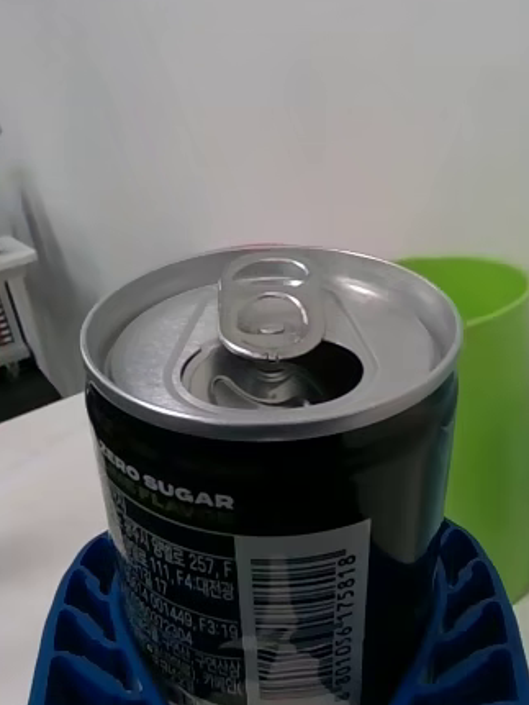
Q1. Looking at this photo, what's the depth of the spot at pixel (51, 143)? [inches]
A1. around 64 in

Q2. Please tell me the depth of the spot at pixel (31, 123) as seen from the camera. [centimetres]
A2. around 174 cm

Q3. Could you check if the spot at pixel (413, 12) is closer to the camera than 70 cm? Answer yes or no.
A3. yes

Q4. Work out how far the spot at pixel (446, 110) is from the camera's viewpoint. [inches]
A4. around 20 in

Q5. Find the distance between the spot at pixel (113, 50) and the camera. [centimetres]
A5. around 107 cm

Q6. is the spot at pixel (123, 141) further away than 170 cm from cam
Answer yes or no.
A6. no

